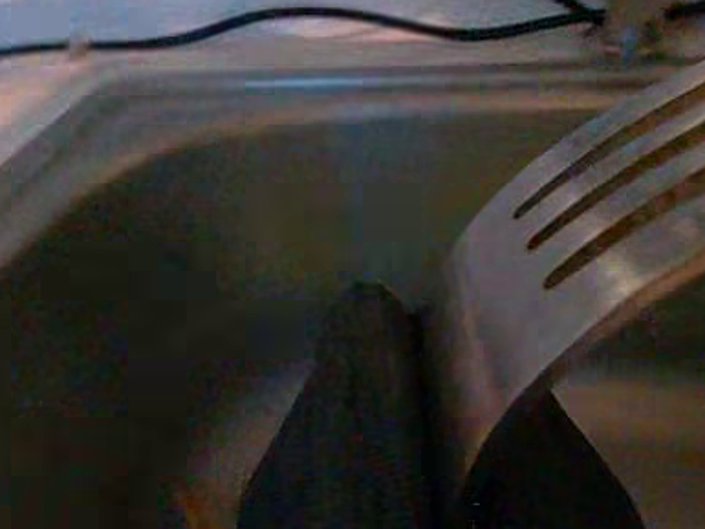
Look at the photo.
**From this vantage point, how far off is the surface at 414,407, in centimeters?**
7.0 cm

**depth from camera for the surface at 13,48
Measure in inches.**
16.9 in

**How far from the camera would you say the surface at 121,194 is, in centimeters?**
31.0 cm

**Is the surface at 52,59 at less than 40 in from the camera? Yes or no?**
yes

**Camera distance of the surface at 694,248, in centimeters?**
6.0 cm

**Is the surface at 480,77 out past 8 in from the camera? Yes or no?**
yes

